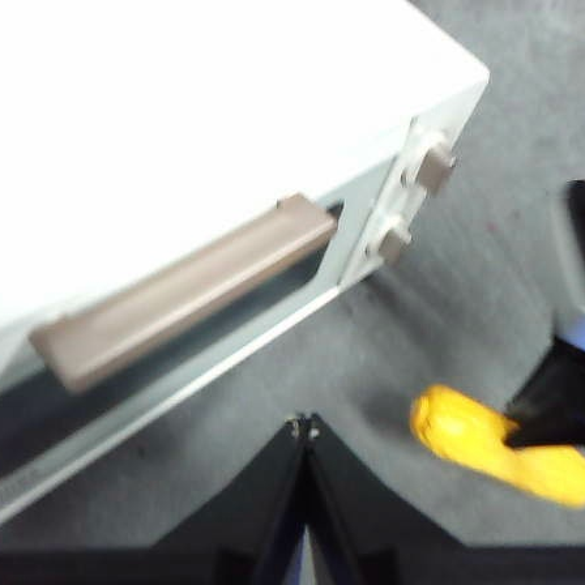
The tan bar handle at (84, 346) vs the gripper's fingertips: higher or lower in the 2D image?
higher
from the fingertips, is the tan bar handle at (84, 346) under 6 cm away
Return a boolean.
false
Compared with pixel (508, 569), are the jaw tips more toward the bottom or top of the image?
top
